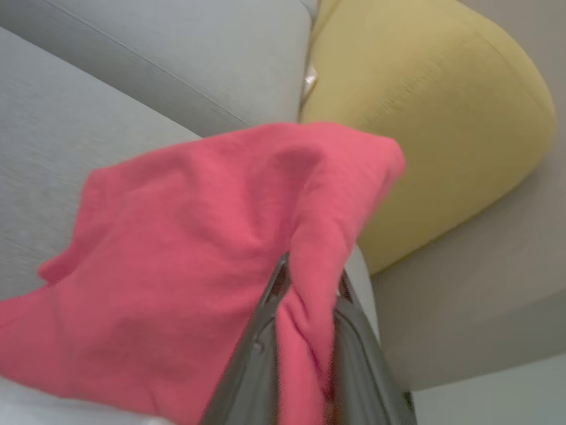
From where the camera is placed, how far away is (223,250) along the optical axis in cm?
12.2

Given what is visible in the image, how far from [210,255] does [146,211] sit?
0.047m

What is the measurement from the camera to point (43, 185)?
0.782ft

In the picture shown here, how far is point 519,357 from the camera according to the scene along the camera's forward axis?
0.486 metres

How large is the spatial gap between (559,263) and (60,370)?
537 mm

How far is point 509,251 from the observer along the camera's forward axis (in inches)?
16.82

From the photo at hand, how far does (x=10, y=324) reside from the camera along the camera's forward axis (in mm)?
147

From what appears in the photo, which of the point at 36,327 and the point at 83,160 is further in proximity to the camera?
the point at 83,160

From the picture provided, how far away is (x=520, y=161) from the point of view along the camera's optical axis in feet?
1.447

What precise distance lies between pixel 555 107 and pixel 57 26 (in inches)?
31.03

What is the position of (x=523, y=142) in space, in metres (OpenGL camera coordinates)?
(0.372, 0.110, -0.426)

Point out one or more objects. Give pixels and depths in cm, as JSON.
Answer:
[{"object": "garment", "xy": [180, 254], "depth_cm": 12.8}]

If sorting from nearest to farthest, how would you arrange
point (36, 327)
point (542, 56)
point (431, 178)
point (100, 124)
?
point (36, 327)
point (100, 124)
point (431, 178)
point (542, 56)

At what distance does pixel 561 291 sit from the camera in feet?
1.153

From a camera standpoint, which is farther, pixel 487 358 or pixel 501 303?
pixel 487 358

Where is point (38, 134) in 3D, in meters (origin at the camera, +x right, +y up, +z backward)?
(-0.212, 0.067, -0.266)

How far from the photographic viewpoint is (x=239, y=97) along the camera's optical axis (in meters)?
0.526

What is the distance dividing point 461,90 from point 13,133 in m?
0.499
